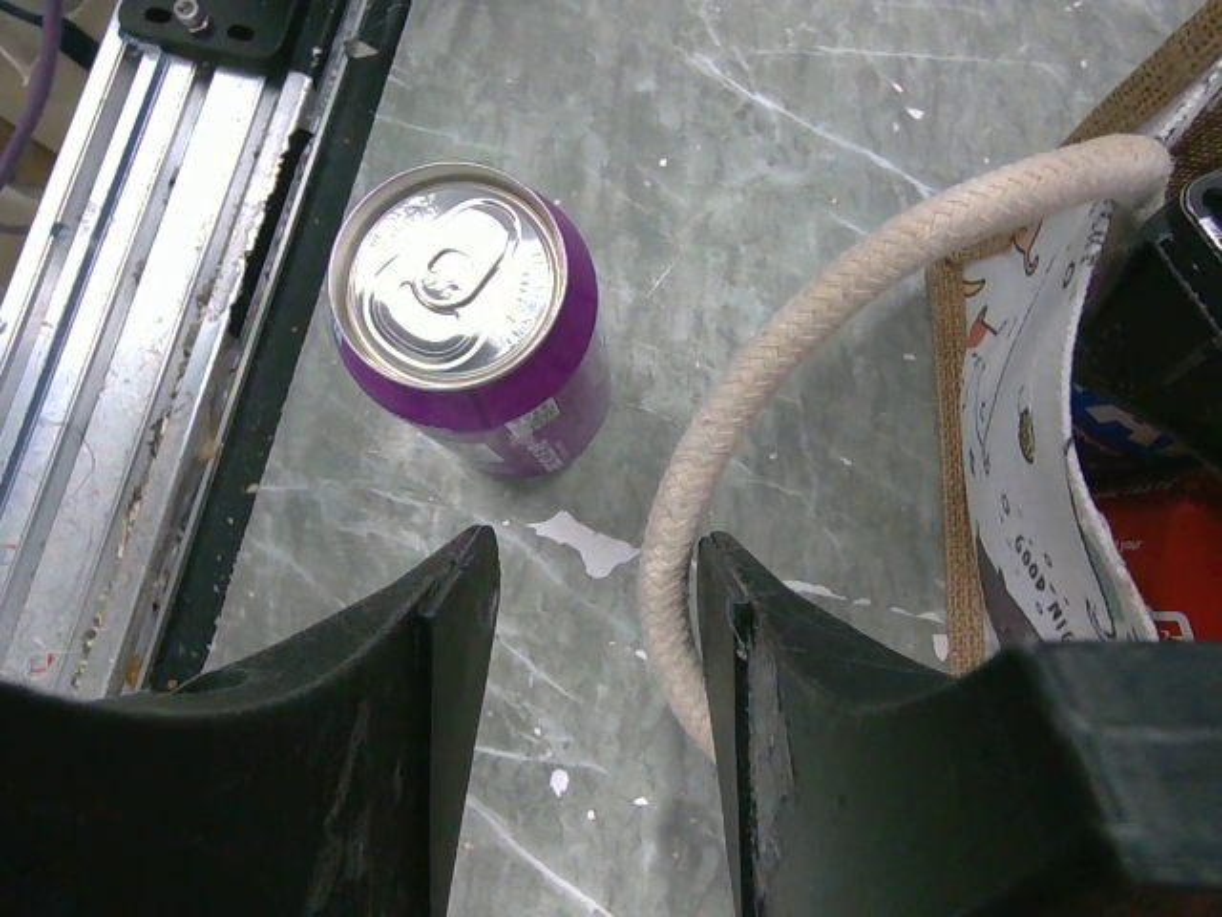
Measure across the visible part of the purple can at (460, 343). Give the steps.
Real span ≈ 5.9 cm
Endpoints: (410, 422), (549, 205)
Span in the image = √((549 - 410)² + (422 - 205)²) = 258 px
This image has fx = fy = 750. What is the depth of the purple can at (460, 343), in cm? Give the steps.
Distance = focal length · real span / span in the image = 750 · 5.9 / 258 = 17.2 cm
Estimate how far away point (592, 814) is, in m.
0.256
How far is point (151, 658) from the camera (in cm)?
27.4
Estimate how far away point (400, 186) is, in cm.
17.3
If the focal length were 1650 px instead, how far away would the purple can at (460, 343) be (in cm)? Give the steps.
Distance = focal length · real span / span in the image = 1650 · 5.9 / 258 = 37.7 cm
